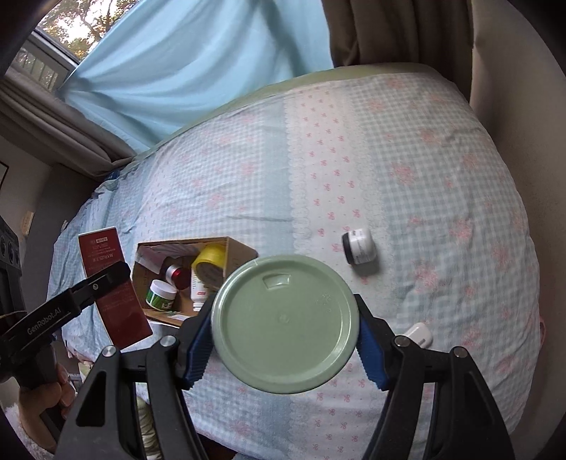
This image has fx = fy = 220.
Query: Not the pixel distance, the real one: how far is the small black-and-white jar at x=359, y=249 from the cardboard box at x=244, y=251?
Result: 7.9 inches
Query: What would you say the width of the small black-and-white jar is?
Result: 1.9 inches
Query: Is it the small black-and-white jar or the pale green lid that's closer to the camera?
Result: the pale green lid
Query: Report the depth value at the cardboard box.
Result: 15.4 inches
